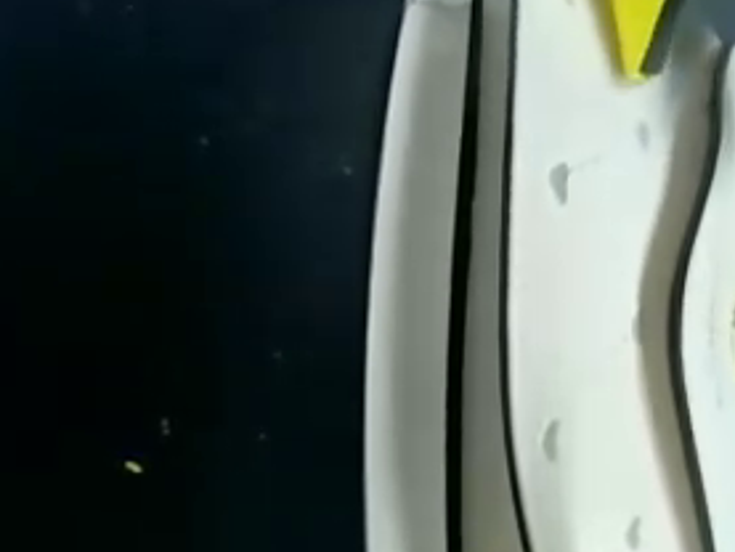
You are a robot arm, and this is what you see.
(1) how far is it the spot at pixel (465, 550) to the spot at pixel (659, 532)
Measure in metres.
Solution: 0.045 meters
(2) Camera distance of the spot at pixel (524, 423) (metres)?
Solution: 0.092 meters
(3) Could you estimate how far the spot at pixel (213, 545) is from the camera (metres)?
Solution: 0.108 meters
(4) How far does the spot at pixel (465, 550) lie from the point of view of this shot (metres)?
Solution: 0.111 meters
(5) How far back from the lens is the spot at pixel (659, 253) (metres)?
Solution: 0.116 meters
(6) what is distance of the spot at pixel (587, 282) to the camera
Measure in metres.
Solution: 0.104 meters
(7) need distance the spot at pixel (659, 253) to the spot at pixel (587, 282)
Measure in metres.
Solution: 0.027 meters
